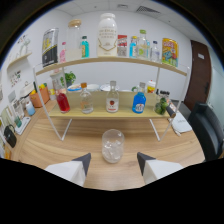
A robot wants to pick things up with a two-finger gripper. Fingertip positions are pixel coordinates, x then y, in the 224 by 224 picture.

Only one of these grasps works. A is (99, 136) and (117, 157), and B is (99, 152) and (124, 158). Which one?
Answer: A

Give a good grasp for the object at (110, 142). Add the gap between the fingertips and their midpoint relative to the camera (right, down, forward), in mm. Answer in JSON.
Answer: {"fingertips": [[99, 142], [126, 143]], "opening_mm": 82, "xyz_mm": [3, 91, 248]}

